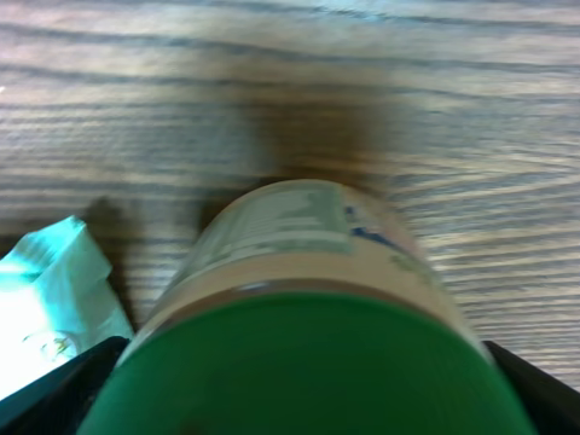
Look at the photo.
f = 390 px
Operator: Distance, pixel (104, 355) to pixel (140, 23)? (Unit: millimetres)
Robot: Straight line: 78 mm.
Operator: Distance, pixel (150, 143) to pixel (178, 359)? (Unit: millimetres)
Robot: Straight line: 68 mm.
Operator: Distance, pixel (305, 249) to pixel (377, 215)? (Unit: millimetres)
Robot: Straight line: 36 mm.
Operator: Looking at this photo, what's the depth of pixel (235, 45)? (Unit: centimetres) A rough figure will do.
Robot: Close to 10 cm.
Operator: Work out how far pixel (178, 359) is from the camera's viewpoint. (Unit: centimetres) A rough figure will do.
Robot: It's roughly 6 cm from the lens.
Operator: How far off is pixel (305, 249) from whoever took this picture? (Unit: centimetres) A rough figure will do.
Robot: The camera is 7 cm from pixel (305, 249).
